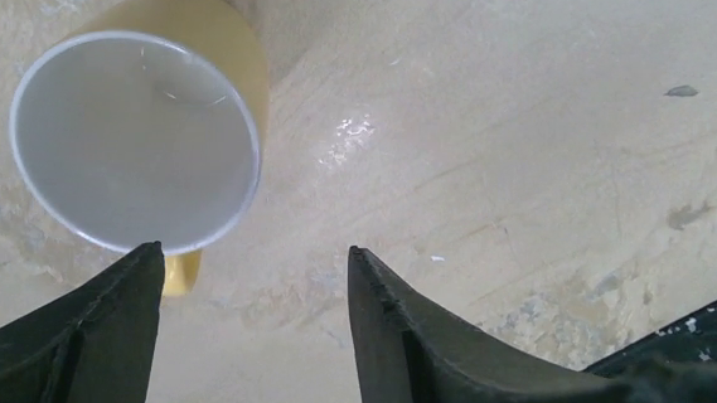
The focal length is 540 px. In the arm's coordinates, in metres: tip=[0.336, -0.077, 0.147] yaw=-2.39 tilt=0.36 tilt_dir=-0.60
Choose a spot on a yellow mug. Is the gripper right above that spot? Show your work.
Yellow mug: at (163, 184)
Going straight down, the gripper lands at: (288, 87)
Offset right in the image ≈ -0.042 m
Offset up in the image ≈ -0.011 m
Image right, in the arm's axes = (cos(yaw), sin(yaw)) = (cos(-2.39), sin(-2.39)) = (-0.731, -0.683)
Image up, in the arm's axes = (-sin(yaw), cos(yaw)) = (0.683, -0.731)
Move = offset right × image right + offset up × image up = -0.042 × (-0.731, -0.683) + (-0.011) × (0.683, -0.731) = (0.023, 0.037) m
Goal = tip + move = (0.336, -0.077) + (0.023, 0.037) = (0.359, -0.040) m
Distance to move = √(0.023² + 0.037²) = 0.044 m
Lined up (within 0.02 m)? 0.044 ≥ 0.02, so no
